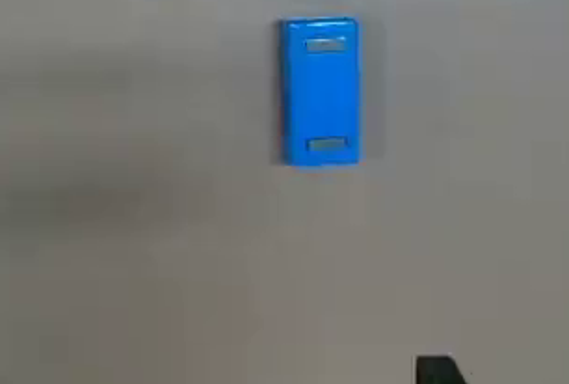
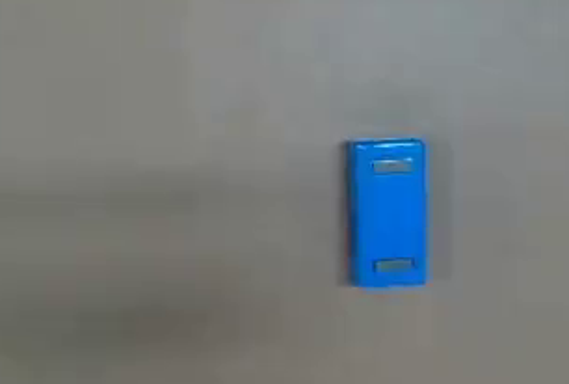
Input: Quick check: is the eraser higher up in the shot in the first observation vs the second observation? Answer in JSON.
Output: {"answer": "yes"}
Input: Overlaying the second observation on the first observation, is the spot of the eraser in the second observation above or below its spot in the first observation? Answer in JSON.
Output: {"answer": "below"}
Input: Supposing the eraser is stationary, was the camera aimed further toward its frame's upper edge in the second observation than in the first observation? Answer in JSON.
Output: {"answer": "yes"}
